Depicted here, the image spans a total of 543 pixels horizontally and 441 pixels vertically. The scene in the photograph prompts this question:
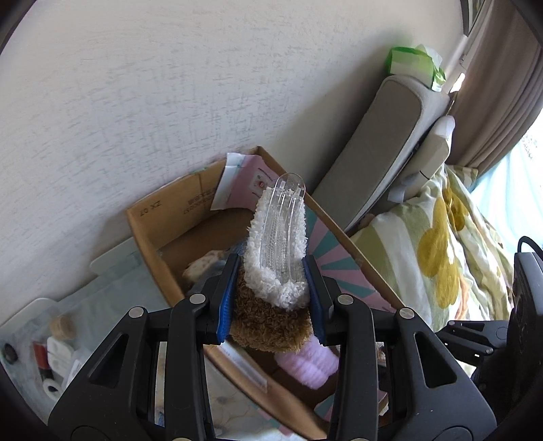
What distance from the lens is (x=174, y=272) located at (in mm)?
225

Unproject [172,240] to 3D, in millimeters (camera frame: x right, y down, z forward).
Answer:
(-128, 31, 246)

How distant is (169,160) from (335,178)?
317mm

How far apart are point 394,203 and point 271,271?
41.9 centimetres

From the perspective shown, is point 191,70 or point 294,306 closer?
point 294,306

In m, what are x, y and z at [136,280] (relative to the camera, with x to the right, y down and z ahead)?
(-0.158, 0.075, 0.198)

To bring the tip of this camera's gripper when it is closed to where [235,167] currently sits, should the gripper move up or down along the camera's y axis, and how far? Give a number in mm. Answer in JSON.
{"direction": "up", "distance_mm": 94}

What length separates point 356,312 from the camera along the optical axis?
0.219ft

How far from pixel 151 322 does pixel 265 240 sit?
84mm

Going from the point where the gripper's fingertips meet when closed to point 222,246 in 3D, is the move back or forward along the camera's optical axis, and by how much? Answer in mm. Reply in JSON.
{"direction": "forward", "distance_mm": 126}

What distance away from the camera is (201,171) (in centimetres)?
22.2

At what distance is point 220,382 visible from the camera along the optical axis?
0.163m

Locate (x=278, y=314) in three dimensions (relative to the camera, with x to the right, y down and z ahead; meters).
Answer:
(0.003, 0.048, 0.094)

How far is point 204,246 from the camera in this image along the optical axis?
25.2 centimetres

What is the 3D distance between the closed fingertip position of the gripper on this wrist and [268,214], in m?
0.040

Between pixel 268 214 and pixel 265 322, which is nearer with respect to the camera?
pixel 265 322

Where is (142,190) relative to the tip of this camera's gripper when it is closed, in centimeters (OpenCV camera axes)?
(-13.2, -6.0, 5.1)

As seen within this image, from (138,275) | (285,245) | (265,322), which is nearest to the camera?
(265,322)

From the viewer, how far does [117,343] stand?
4.7cm

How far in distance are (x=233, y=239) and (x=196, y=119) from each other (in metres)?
0.152

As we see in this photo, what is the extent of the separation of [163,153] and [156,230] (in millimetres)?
91

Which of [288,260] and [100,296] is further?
[100,296]

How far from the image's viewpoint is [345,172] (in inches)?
14.96

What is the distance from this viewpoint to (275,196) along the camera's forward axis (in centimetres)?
16.3

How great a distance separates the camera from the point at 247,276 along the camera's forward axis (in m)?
0.106

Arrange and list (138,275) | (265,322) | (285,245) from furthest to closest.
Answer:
(138,275) > (285,245) > (265,322)

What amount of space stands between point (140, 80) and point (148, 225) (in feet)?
0.496
